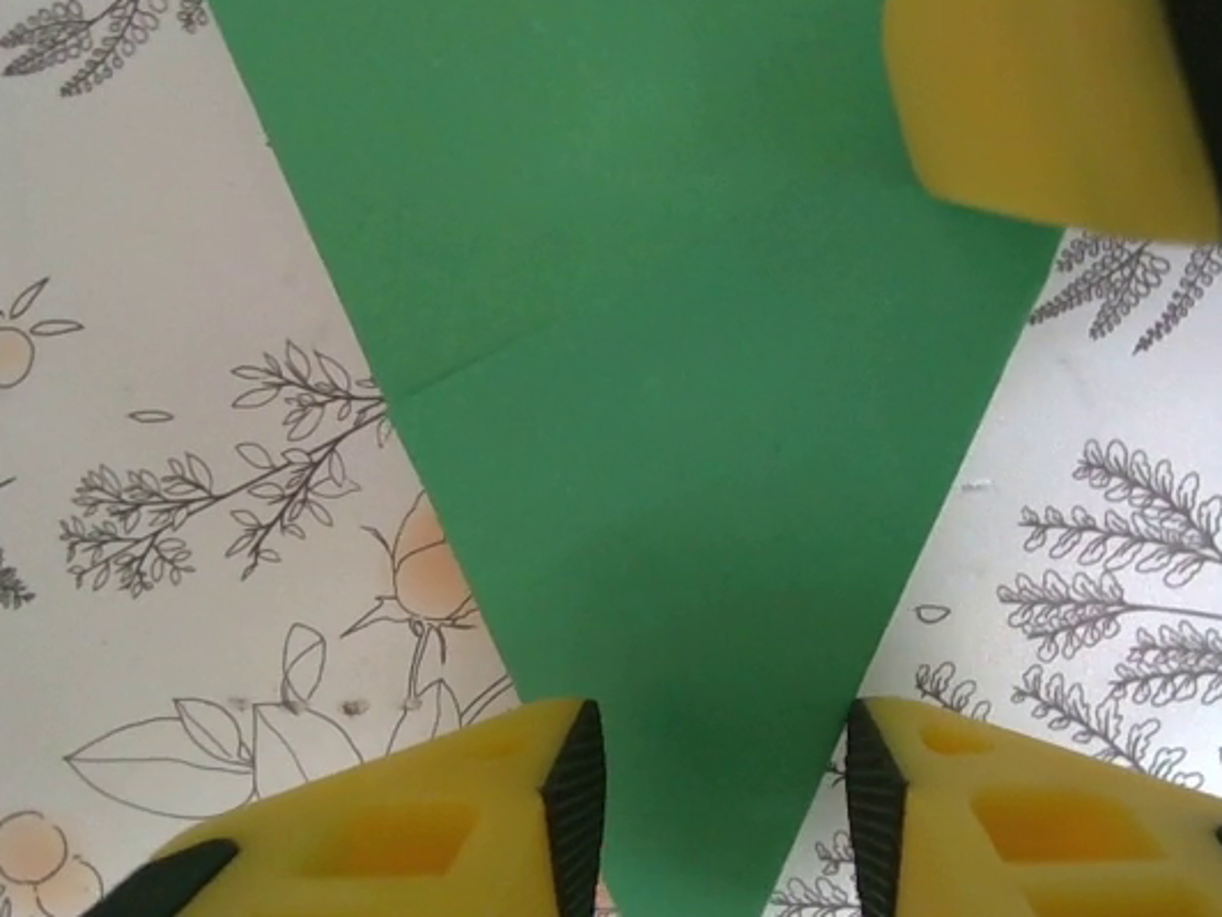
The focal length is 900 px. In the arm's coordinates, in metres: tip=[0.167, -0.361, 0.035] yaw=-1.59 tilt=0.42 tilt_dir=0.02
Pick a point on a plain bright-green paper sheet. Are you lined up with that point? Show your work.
Plain bright-green paper sheet: at (683, 338)
Going straight down, the gripper lands at: (727, 674)
Offset right in the picture ≈ -0.005 m
Offset up in the picture ≈ 0.043 m
Picture right, in the arm's axes = (cos(yaw), sin(yaw)) = (cos(-1.59), sin(-1.59)) = (-0.019, -1.000)
Picture up, in the arm's axes = (-sin(yaw), cos(yaw)) = (1.000, -0.019)
Move = offset right * picture right + offset up * picture up = -0.005 * (-0.019, -1.000) + 0.043 * (1.000, -0.019) = (0.043, 0.004) m
Target = tip + move = (0.167, -0.361) + (0.043, 0.004) = (0.210, -0.357) m
Distance to move = sqrt(0.043^2 + 0.004^2) = 0.043 m
Lined up (within 0.02 m)? 0.043 >= 0.02, so no
